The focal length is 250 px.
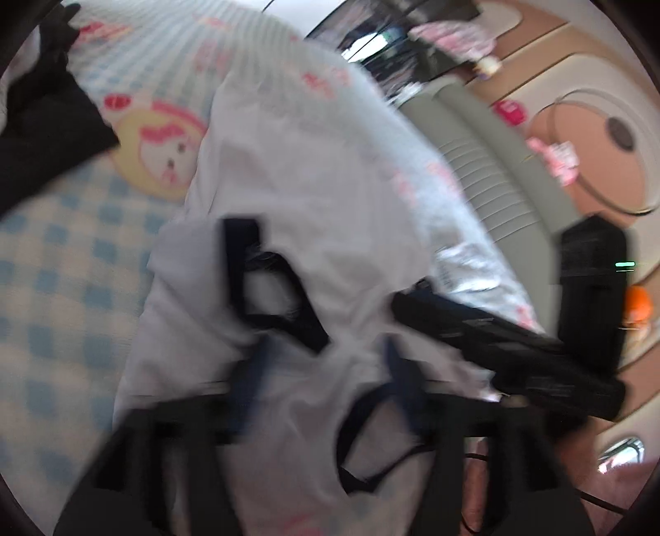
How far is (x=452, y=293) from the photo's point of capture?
16.81 inches

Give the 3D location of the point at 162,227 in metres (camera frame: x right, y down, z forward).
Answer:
(-0.086, -0.025, 0.115)

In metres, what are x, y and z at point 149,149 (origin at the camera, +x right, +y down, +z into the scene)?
(-0.123, -0.088, 0.132)

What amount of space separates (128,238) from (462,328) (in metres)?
0.17

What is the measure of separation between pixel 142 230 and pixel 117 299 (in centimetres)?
4.2

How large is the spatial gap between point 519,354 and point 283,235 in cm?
16.0

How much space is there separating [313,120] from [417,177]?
0.36 meters

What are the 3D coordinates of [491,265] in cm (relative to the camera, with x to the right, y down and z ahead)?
(38.7, -1.9, 49.2)

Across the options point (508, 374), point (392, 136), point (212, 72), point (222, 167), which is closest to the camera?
point (508, 374)

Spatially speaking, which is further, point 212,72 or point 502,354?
point 212,72

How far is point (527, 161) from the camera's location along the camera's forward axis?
74.8 cm

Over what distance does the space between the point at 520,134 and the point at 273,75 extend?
3.732ft

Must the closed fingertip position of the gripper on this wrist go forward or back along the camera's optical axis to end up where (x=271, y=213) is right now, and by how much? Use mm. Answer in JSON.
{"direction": "forward", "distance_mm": 53}

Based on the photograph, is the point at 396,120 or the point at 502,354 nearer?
the point at 502,354

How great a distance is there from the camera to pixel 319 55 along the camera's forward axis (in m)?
0.68

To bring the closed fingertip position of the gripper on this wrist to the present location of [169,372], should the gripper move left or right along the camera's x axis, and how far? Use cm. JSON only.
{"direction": "left", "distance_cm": 6.3}

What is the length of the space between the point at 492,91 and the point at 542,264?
3.705 ft

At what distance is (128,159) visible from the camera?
117 millimetres

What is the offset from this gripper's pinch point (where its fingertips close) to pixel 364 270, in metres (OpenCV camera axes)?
(0.034, -0.037, 0.082)

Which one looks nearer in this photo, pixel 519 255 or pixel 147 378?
pixel 147 378

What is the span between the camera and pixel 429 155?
727 mm

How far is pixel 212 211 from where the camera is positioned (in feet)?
0.48

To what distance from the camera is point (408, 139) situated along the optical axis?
717 mm

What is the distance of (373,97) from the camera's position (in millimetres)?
803

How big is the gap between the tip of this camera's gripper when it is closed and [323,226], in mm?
118

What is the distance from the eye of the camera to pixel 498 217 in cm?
77.5

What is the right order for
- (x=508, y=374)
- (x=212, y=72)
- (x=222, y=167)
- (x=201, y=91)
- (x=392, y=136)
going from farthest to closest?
(x=392, y=136), (x=212, y=72), (x=201, y=91), (x=222, y=167), (x=508, y=374)
